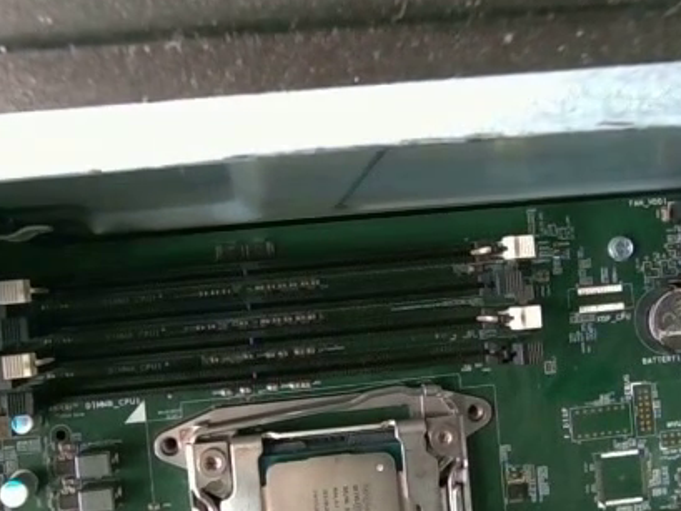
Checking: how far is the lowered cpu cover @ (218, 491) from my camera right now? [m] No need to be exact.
0.19 m.

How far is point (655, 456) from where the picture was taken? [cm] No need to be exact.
21 cm.

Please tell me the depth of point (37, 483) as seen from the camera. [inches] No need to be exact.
7 in.

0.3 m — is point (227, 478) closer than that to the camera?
Yes.

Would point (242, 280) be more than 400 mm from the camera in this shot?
No.

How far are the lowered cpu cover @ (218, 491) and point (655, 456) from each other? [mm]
138 mm.

